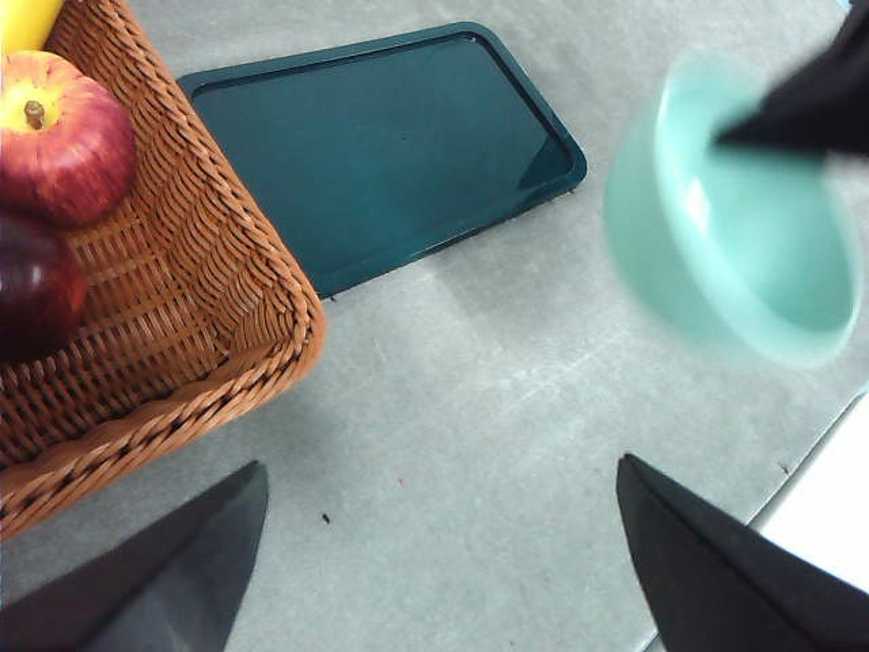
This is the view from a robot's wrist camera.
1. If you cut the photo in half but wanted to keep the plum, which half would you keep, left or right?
Left
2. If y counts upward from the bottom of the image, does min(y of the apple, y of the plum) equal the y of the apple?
No
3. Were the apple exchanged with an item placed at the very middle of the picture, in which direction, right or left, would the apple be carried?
Right
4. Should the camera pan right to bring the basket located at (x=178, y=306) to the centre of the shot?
No
